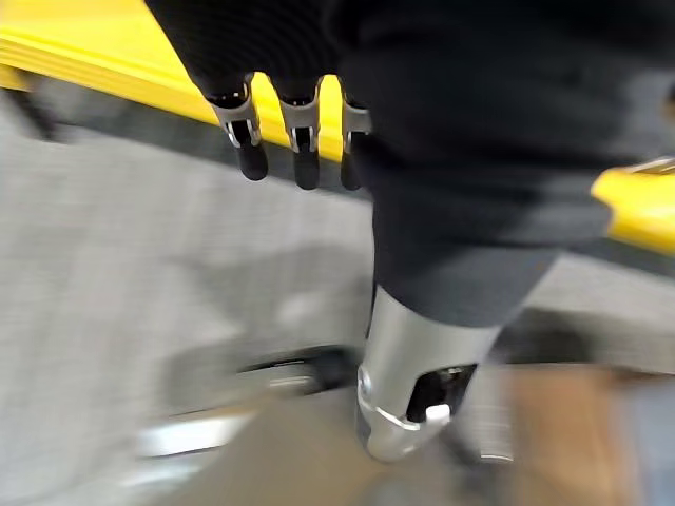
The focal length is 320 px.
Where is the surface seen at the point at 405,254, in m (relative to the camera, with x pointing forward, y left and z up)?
(0.067, -0.012, 0.002)

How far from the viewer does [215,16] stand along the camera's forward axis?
0.222ft

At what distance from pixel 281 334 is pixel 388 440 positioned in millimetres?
382

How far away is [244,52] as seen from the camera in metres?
0.075

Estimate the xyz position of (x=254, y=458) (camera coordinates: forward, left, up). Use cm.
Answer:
(19.2, 5.6, -11.8)

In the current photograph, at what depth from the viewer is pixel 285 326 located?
1.559ft

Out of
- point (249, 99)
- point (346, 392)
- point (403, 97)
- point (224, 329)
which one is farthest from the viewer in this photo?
point (224, 329)

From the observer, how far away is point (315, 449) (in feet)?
0.609

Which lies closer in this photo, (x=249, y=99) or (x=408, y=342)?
(x=408, y=342)

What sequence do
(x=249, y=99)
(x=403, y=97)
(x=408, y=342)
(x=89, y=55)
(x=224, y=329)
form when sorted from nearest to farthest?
(x=403, y=97) < (x=408, y=342) < (x=249, y=99) < (x=89, y=55) < (x=224, y=329)

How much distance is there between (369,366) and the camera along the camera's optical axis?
0.090 metres

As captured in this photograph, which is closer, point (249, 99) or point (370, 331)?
point (370, 331)

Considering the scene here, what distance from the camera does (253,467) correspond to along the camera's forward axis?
18.8cm

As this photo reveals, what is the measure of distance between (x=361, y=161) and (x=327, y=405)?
18.1 cm

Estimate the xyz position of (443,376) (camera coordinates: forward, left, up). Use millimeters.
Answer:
(81, -25, -29)

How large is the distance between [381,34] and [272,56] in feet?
0.116

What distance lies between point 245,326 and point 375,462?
0.327 m

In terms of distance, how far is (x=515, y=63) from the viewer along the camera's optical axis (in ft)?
0.140

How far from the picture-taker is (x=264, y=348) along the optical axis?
1.503 feet

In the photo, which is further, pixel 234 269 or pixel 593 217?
pixel 234 269

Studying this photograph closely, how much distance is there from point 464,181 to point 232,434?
0.228m

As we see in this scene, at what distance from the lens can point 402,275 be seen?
2.74 inches
